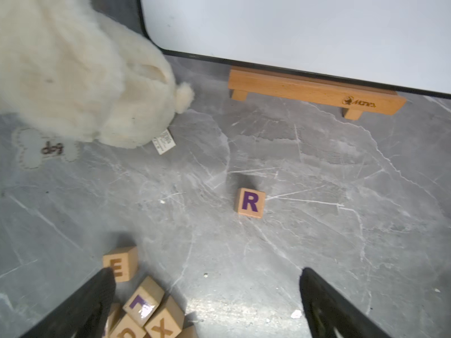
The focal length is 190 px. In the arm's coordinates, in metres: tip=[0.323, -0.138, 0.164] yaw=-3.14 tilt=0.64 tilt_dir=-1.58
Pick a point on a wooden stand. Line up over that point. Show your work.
Wooden stand: at (358, 99)
Where the gripper would land: (209, 233)
Gap right in the picture ≈ 0.164 m
Gap up in the picture ≈ 0.140 m
Picture right, in the arm's axes = (cos(yaw), sin(yaw)) = (cos(-3.14), sin(-3.14)) = (-1.000, -0.002)
Picture up, in the arm's axes = (-sin(yaw), cos(yaw)) = (0.002, -1.000)
Move = gap right · picture right + gap up · picture up = 0.164 · (-1.000, -0.002) + 0.140 · (0.002, -1.000) = (-0.164, -0.140) m
New position = tip + move = (0.323, -0.138) + (-0.164, -0.140) = (0.159, -0.278) m
Distance to move = √((-0.164)² + (-0.140)²) = 0.216 m
Lined up already (within 0.02 m)? 0.216 ≥ 0.02, so no
